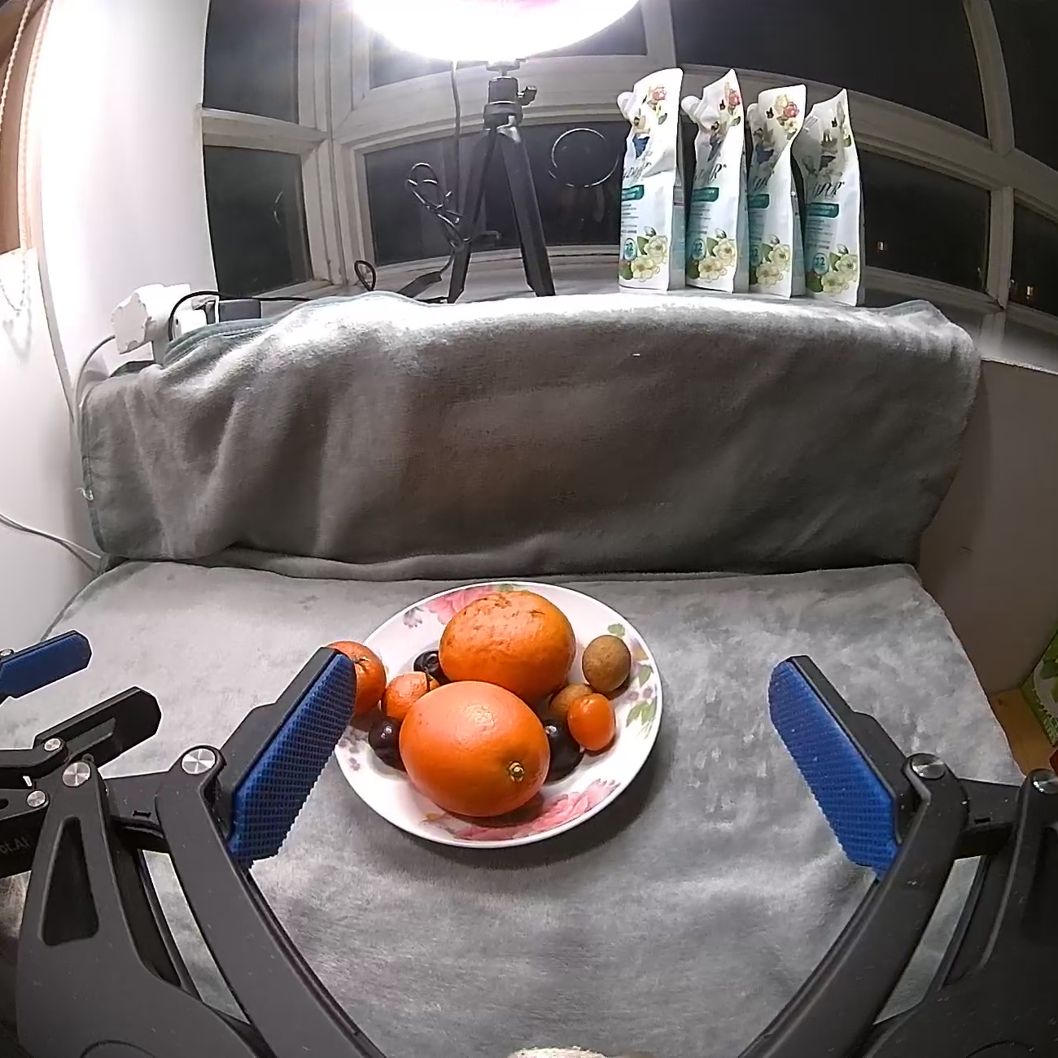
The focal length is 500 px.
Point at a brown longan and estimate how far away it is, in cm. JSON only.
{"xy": [603, 662], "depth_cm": 25.5}
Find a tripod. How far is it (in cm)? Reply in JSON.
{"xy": [523, 198], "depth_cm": 33.5}
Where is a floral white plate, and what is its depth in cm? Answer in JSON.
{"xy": [619, 780], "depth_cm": 20.5}
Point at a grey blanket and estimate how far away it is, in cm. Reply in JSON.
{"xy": [719, 895], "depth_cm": 16.7}
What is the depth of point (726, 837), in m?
0.195
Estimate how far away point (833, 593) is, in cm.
33.0
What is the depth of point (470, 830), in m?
0.189
